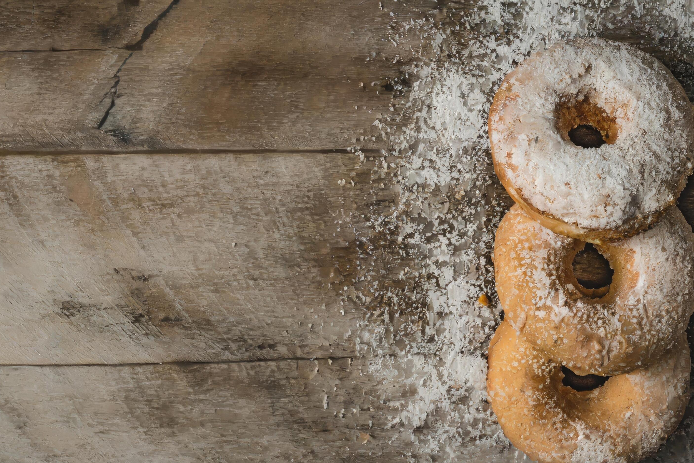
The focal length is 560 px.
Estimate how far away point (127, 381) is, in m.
0.289
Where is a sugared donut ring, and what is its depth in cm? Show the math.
Position in the image: (621, 123)
Edges: (493, 103), (690, 172)
Span in the image = √((690 - 493)² + (172 - 103)²) = 209 px
Physical span ≈ 8.1 cm
Depth = focal length · physical span / span in the image = 560 · 8.1 / 209 = 21.7 cm
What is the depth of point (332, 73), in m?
0.277
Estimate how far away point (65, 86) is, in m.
0.282
